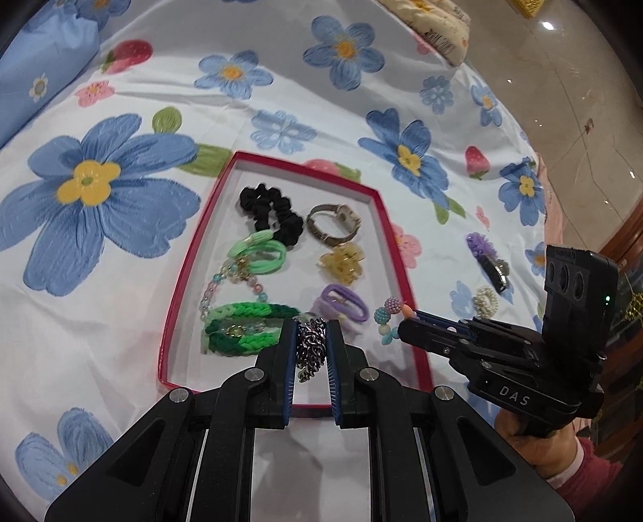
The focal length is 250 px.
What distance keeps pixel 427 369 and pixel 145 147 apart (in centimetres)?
40.2

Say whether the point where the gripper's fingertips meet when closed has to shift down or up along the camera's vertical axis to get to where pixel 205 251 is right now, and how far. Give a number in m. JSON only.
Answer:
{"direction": "up", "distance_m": 0.047}

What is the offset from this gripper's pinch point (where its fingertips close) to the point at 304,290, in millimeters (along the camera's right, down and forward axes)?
(-5, -10, 100)

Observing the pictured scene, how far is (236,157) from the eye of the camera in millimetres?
293

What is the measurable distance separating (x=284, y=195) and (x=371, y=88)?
0.35 metres

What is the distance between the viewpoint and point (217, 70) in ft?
1.07

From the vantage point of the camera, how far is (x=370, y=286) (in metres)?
0.26

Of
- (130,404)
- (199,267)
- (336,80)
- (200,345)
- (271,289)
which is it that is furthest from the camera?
(336,80)

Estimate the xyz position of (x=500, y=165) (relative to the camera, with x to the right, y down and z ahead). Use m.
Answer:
(0.617, -0.321, 0.579)

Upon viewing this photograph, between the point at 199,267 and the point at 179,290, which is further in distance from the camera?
the point at 199,267

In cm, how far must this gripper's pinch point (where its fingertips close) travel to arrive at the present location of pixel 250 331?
6.5

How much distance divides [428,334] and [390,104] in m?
0.52

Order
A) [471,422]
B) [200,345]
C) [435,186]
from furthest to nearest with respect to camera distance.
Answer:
[435,186], [200,345], [471,422]

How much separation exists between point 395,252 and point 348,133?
29.5 cm

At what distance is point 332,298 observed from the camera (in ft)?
0.76

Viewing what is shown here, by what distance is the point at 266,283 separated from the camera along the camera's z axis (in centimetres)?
22.0

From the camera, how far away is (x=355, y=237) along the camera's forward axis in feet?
1.00

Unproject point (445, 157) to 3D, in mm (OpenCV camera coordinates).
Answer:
(373, -295, 567)

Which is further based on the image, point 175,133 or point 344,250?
point 175,133

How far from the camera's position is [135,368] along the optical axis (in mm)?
130

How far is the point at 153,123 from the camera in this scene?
0.26 m

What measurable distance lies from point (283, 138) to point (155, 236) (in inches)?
10.75

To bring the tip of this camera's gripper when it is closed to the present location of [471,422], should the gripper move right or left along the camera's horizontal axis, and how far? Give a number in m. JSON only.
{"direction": "right", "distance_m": 0.047}

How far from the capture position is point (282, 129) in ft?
1.22

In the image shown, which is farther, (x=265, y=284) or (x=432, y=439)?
(x=265, y=284)

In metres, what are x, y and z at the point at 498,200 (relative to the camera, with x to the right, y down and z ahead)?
(0.608, -0.206, 0.611)

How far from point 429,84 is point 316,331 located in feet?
2.10
